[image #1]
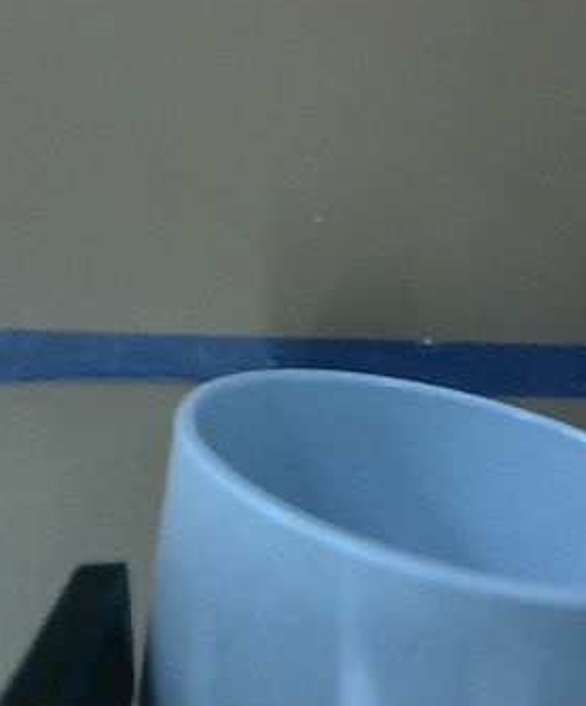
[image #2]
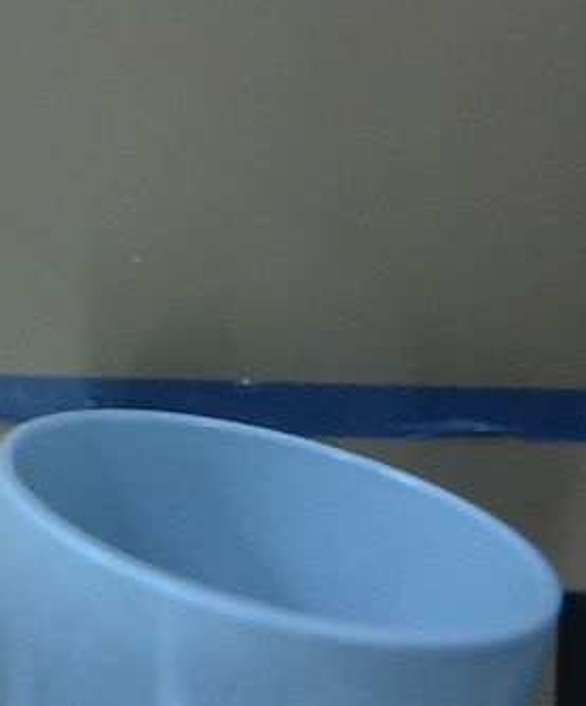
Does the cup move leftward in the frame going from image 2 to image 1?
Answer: No.
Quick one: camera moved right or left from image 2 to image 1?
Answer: Left.
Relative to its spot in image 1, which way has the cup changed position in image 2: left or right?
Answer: Left.
